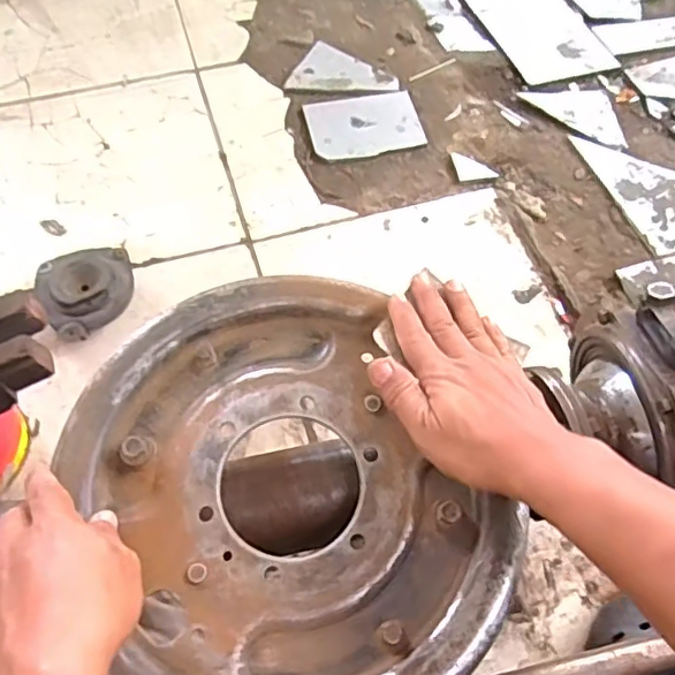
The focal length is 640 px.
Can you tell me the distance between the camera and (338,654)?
0.386 meters

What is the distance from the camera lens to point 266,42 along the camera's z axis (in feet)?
3.708

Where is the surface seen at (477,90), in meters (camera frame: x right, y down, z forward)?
(0.244, -0.430, 1.116)

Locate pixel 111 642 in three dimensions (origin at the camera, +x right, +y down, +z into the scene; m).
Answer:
(-0.106, 0.143, 0.301)

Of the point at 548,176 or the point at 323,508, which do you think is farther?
the point at 548,176

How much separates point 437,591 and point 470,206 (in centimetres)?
71.3

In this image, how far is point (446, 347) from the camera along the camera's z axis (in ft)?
1.406

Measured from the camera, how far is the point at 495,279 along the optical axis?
0.942 m

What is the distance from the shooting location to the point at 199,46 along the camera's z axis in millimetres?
1116

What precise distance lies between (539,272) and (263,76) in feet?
1.871

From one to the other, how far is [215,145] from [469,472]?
2.628 ft

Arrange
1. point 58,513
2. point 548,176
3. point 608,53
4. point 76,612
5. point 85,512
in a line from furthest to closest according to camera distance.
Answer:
point 608,53 > point 548,176 > point 85,512 > point 58,513 > point 76,612

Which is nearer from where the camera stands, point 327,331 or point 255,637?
point 255,637

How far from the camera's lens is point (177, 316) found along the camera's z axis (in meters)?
0.454

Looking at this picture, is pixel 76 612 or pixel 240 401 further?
pixel 240 401

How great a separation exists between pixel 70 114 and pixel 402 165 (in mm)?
538

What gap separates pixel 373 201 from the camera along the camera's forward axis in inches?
39.45

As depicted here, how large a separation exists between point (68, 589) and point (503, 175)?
0.909 meters

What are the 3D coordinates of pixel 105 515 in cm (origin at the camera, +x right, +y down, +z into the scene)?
(-14.4, 11.0, 39.7)

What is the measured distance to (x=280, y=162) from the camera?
1.016 meters

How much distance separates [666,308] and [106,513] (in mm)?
401

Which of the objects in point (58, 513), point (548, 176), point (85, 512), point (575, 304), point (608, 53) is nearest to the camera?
point (58, 513)

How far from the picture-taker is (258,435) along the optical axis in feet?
2.676
